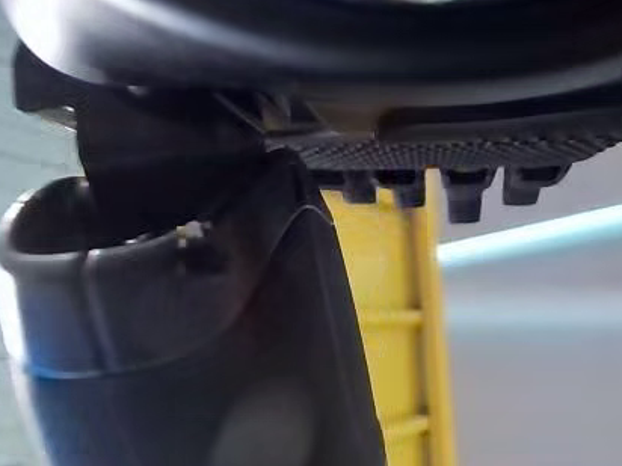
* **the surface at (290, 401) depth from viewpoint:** 6.5 centimeters
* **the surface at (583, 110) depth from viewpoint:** 5.5 centimeters
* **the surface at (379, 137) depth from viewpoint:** 6.7 centimeters
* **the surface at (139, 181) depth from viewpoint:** 6.6 centimeters
